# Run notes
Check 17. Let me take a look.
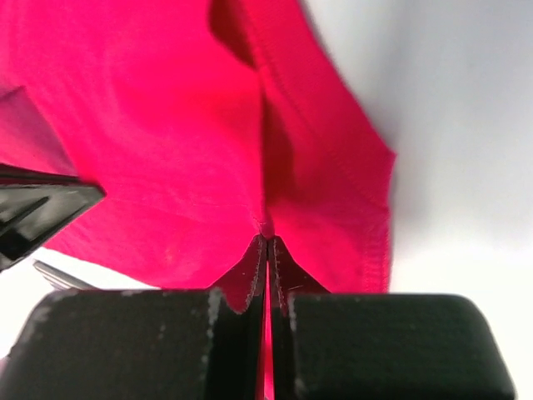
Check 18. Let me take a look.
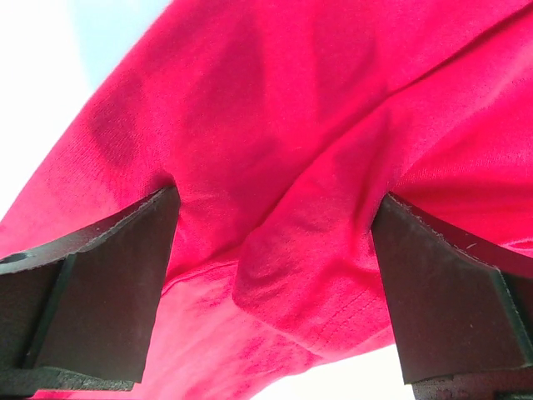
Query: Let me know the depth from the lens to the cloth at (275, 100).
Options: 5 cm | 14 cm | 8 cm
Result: 14 cm
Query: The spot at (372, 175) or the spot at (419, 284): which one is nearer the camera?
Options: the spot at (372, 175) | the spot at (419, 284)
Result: the spot at (419, 284)
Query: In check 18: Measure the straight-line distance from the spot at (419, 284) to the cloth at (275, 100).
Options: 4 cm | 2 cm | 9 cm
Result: 9 cm
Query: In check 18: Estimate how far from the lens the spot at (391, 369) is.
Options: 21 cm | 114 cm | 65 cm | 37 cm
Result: 21 cm
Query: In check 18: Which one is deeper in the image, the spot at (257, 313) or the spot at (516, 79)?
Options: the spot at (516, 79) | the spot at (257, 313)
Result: the spot at (257, 313)
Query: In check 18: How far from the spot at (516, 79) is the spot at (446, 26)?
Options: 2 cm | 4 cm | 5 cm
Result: 4 cm
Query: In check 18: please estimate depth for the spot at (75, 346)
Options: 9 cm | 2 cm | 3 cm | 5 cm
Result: 9 cm
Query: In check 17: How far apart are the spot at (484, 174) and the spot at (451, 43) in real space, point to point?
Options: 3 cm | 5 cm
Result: 5 cm
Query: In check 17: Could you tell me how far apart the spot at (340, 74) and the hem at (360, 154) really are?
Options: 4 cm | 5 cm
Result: 4 cm
